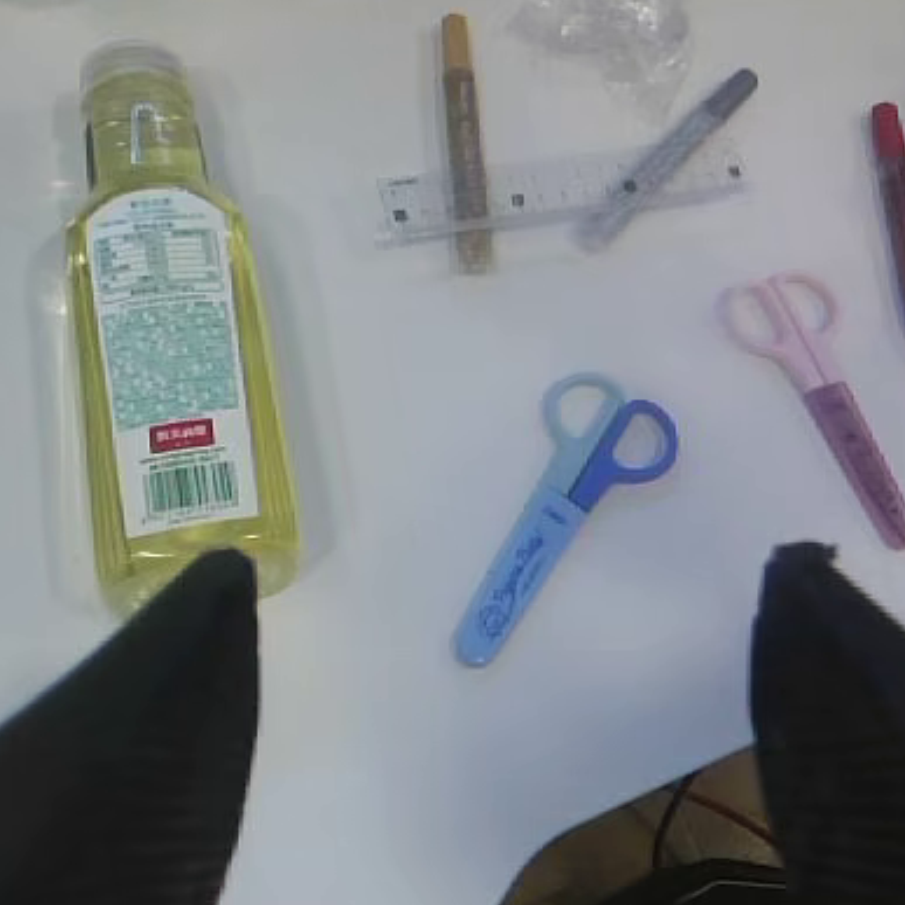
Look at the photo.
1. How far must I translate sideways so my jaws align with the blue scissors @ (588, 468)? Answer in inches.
1.3 in to the right, roughly.
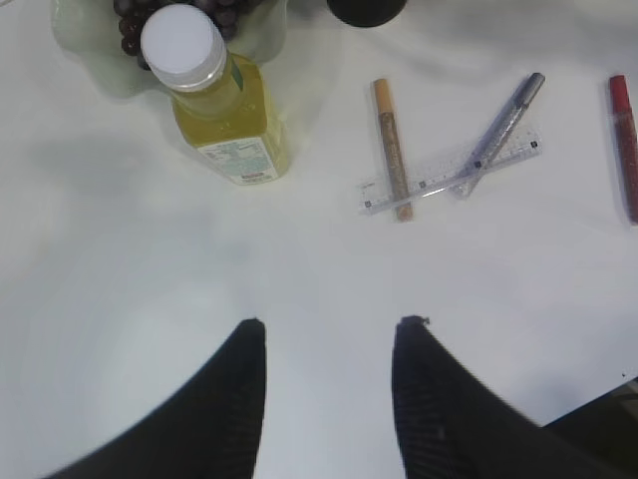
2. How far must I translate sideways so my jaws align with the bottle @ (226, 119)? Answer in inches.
2.4 in to the left, roughly.
